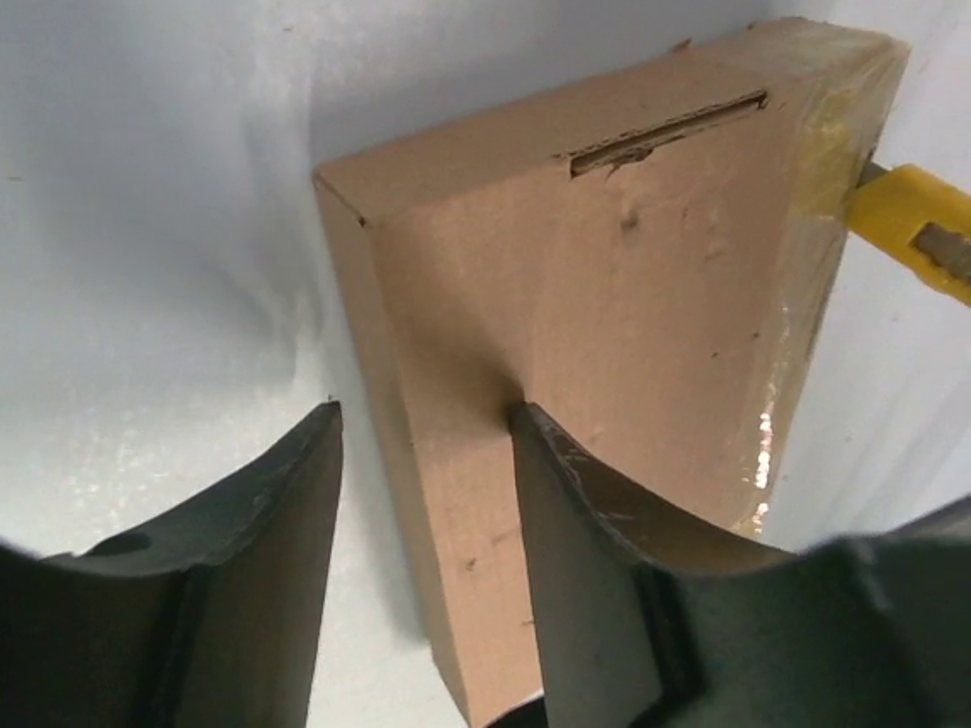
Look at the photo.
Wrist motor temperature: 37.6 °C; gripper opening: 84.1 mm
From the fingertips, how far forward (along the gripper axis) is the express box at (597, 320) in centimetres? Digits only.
1.3
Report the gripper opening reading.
84.1 mm
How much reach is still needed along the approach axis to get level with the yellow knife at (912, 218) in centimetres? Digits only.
3.2
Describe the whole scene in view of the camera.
A brown cardboard box with a slot cut along one edge and clear tape on one end rests on a pale surface. A yellow tool is partly visible at the right, touching or close to the taped end. Dark gripper fingers reach in from the bottom of the photo.
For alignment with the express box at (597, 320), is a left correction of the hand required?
nope
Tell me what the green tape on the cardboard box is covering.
The tape on the box is clear rather than green, and it covers one end of the box.
